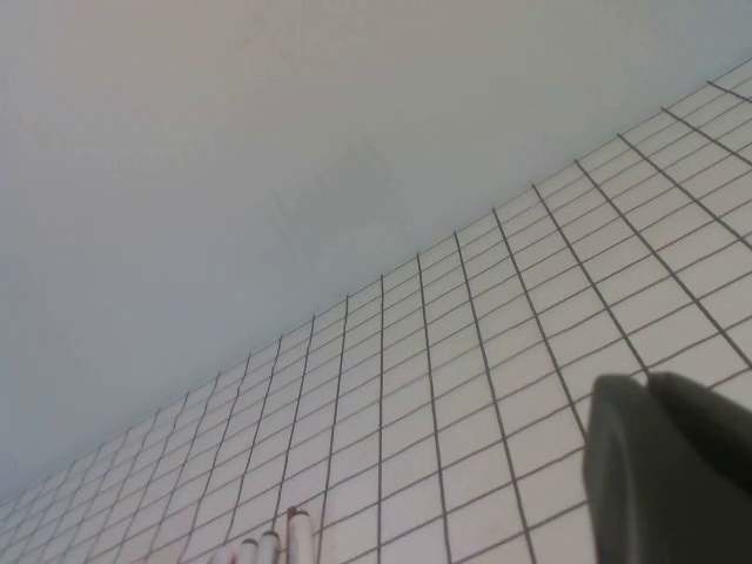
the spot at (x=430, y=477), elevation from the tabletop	0.0 cm
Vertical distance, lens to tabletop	27.9 cm
